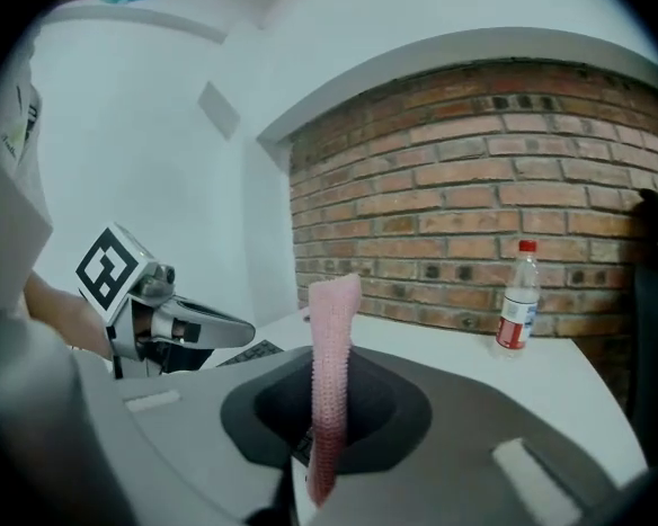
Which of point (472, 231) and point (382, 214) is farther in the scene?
point (382, 214)

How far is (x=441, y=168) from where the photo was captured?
33.2 centimetres

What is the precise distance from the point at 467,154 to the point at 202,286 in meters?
0.87

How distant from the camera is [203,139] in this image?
496 mm

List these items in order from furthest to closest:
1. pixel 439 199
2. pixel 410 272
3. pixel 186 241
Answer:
pixel 186 241 → pixel 410 272 → pixel 439 199

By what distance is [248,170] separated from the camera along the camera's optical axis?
547 millimetres

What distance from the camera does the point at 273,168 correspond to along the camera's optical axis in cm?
61.5

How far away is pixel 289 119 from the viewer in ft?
1.54

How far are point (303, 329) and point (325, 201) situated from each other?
0.42 meters

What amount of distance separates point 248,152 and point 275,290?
53.7 centimetres

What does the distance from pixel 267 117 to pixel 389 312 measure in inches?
30.15

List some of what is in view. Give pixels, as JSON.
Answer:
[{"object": "pink cloth", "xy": [331, 365]}]

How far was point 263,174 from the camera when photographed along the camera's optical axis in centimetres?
58.8

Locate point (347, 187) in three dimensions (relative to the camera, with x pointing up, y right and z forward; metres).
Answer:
(0.235, 0.057, 0.501)

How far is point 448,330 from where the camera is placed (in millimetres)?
360

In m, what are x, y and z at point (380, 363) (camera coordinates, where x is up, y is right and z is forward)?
(-0.051, 0.026, 0.076)

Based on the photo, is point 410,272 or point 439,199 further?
point 410,272

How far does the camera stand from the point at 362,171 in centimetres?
46.3
